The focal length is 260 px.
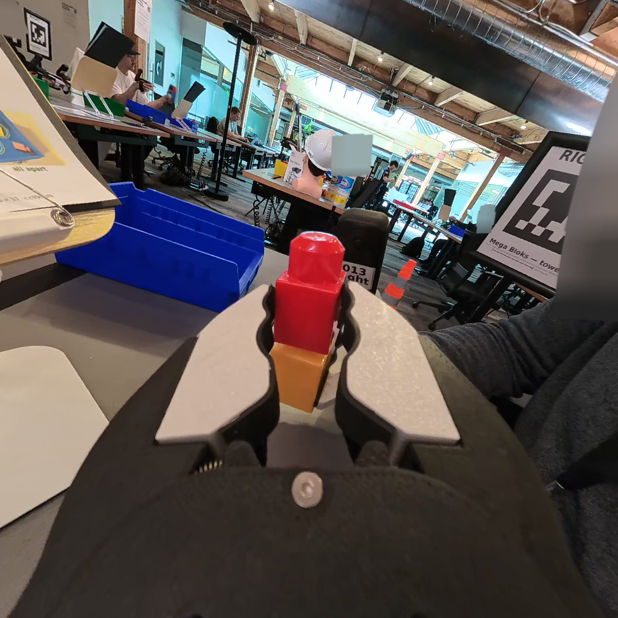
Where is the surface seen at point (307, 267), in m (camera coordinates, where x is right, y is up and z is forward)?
(-0.001, 0.019, 0.122)

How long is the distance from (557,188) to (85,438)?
36.20 inches

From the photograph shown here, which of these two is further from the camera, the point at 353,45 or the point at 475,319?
the point at 353,45

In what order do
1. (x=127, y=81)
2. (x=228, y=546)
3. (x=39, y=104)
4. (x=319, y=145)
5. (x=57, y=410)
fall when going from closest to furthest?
(x=228, y=546) < (x=39, y=104) < (x=57, y=410) < (x=319, y=145) < (x=127, y=81)

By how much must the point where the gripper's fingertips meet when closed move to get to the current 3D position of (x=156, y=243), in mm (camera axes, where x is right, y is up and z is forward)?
(-216, 83, 224)

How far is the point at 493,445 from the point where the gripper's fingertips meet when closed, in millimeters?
102

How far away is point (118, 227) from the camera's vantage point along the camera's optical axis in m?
0.357

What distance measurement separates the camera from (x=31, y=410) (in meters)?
0.227

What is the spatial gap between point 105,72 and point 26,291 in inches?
101.81

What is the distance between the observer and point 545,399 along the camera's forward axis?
345 millimetres

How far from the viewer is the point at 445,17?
8.765 ft

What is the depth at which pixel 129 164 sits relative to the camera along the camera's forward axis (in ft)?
8.625

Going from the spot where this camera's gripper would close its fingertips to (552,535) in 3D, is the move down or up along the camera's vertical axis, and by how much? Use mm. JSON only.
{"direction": "down", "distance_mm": 51}

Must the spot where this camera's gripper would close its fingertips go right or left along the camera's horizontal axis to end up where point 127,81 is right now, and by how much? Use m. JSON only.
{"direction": "left", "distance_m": 1.716}

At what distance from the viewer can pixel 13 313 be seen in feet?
0.998

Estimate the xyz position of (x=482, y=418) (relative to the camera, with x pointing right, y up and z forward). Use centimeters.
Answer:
(4.4, -2.8, 6.6)

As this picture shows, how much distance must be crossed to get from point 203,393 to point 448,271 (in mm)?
3089

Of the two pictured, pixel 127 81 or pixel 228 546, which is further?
pixel 127 81

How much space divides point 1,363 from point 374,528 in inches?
14.60

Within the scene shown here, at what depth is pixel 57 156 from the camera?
0.651 feet

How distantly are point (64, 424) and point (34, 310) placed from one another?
180mm

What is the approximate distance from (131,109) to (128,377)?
11.001ft

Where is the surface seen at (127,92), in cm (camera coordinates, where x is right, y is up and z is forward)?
(-171.8, 205.3, 245.6)

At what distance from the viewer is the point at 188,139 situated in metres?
3.085

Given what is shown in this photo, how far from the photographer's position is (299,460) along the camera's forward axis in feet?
0.904

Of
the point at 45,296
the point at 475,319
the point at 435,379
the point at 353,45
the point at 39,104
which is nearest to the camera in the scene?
the point at 435,379

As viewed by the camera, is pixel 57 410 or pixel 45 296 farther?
pixel 45 296
